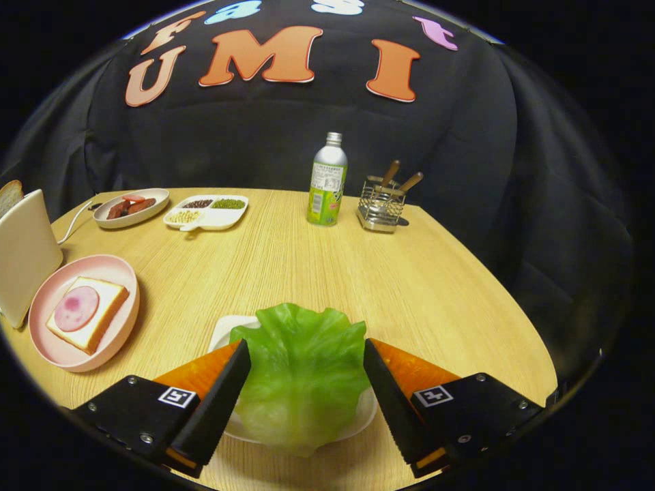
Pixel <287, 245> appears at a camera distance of 37.8 centimeters.
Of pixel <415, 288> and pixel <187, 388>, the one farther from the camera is pixel <415, 288>.
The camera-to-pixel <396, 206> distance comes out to 44.7 centimeters.
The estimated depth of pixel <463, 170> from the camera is 64.6 centimeters.
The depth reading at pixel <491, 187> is 65.0 centimeters.
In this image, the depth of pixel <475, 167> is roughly 62.5 centimeters.
